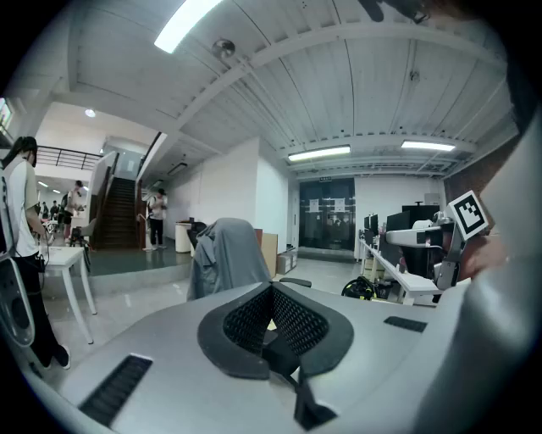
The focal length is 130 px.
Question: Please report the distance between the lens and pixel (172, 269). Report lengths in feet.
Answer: 6.2

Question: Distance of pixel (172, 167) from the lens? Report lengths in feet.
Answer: 11.6

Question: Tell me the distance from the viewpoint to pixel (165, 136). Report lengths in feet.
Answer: 6.0

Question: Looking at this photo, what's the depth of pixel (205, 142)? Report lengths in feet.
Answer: 7.6

